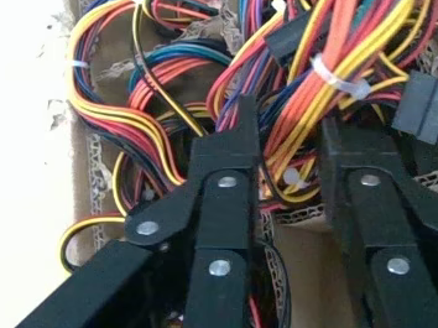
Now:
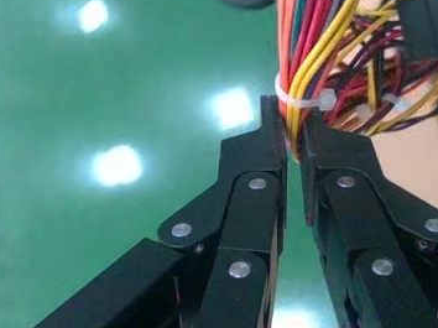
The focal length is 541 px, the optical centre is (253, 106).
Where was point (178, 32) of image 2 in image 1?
out of view
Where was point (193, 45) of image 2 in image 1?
out of view
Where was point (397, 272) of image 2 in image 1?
on the gripper
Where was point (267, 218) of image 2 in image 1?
on the gripper
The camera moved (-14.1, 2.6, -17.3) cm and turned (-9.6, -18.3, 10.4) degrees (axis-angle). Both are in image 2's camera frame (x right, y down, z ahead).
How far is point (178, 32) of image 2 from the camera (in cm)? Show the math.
Match in image 1: out of view, so can't triangulate
Depth: about 217.0 cm
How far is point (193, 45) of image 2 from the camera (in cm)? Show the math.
Match in image 1: out of view, so can't triangulate
Depth: about 211.4 cm
